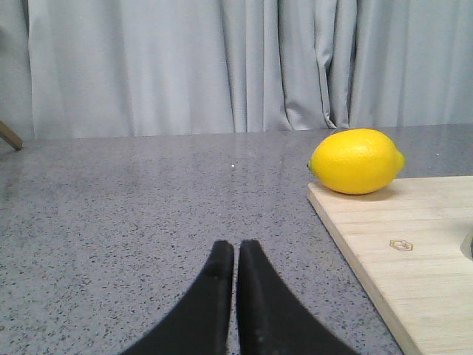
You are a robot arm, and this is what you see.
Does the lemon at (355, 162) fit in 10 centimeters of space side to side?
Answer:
Yes.
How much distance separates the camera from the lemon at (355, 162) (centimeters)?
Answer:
Depth: 34.6 centimeters.
